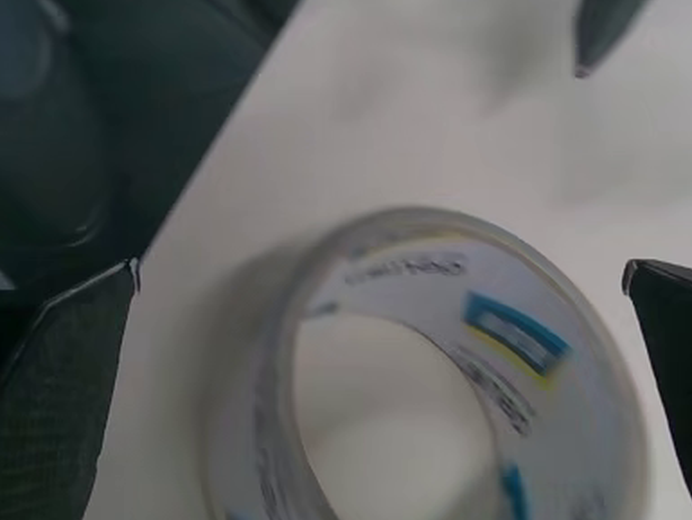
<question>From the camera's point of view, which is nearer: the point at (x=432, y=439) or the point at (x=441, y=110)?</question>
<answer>The point at (x=432, y=439)</answer>
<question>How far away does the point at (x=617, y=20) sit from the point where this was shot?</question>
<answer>23.4 cm</answer>
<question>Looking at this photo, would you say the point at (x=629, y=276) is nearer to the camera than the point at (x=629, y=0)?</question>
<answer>Yes</answer>
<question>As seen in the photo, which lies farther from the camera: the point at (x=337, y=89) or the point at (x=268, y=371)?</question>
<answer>The point at (x=337, y=89)</answer>
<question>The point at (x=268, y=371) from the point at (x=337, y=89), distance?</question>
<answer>12.1 cm</answer>
